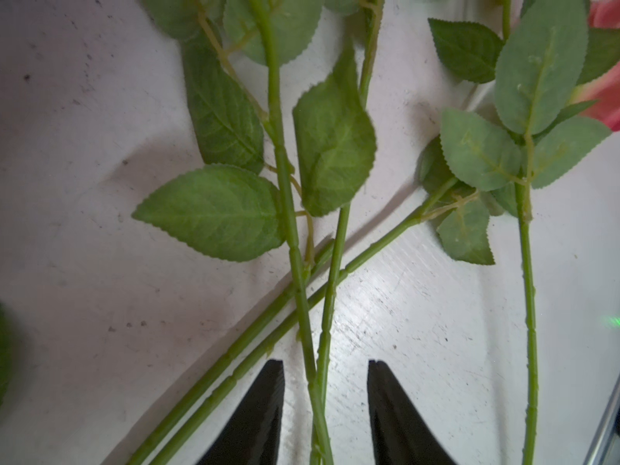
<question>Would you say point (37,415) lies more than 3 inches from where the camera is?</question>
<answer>yes</answer>
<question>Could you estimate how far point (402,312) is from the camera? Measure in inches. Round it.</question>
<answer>6 inches</answer>
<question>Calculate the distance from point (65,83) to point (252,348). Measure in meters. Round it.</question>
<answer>0.13 meters</answer>
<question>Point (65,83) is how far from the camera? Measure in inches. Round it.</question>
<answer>4 inches</answer>
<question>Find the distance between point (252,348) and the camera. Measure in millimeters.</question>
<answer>124 millimeters</answer>
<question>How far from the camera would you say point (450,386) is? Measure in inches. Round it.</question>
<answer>6 inches</answer>
